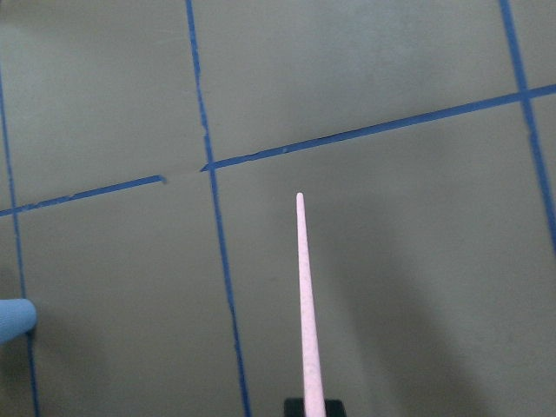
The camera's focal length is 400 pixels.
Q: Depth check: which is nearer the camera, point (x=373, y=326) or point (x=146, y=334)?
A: Point (x=373, y=326)
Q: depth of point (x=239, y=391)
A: 557 millimeters
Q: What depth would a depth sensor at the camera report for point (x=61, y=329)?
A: 659 millimeters
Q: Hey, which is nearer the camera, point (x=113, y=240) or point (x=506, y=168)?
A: Point (x=506, y=168)
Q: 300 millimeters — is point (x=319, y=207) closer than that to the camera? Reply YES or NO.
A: NO
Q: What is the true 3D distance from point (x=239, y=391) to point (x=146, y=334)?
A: 167 millimeters
